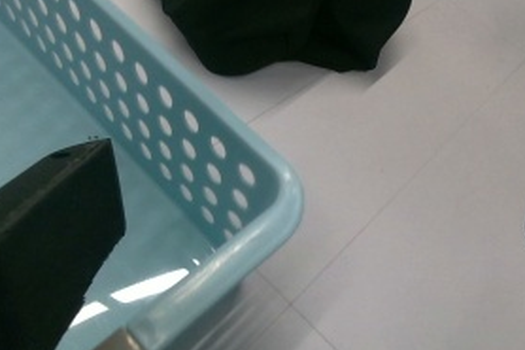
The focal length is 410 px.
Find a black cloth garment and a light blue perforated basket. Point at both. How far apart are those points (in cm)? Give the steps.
Black cloth garment: pixel (259, 16), depth ≈ 23.4 cm
Light blue perforated basket: pixel (34, 72), depth ≈ 23.0 cm
Offset across the image ≈ 13.1 cm
Depth offset = 23.4 − 23.0 = 0.4 cm
Distance = √(offset across the image² + depth offset²) = √(13.1² + 0.4²) = 13.1 cm
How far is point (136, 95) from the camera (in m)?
0.170
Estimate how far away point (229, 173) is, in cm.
15.1
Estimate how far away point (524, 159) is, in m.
0.282
